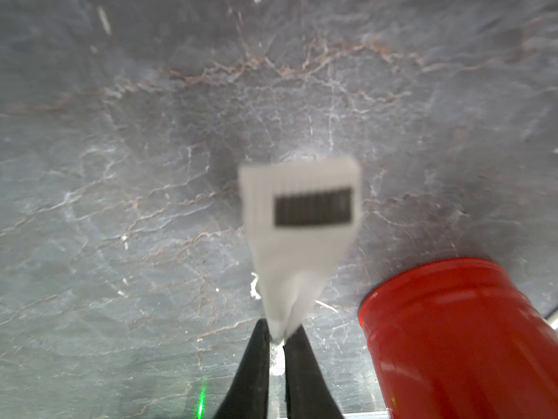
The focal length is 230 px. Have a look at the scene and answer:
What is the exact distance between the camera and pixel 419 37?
63 millimetres

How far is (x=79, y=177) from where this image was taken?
8.5 cm

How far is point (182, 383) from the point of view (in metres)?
0.233

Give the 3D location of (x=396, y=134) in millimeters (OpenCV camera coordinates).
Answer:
(41, -25, 81)

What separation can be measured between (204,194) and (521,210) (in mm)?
141

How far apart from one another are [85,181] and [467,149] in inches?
5.59

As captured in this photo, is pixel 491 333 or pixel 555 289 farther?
pixel 555 289

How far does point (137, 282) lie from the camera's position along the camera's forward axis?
12.7 centimetres

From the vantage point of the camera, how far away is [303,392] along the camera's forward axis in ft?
0.209

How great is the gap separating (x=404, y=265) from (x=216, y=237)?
0.101 meters

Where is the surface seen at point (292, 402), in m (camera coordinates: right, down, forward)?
(0.003, 0.047, 0.063)

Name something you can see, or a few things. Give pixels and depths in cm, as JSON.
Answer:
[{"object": "container", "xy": [468, 338], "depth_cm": 10.4}]

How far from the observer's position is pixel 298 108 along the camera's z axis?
73 mm

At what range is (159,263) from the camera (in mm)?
118

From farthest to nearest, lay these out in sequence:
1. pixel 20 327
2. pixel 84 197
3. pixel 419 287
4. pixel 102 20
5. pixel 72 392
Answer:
pixel 72 392
pixel 20 327
pixel 419 287
pixel 84 197
pixel 102 20

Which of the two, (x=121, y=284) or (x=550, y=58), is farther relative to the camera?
(x=121, y=284)

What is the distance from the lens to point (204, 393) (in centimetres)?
25.5

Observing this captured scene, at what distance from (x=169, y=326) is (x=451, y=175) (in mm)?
178
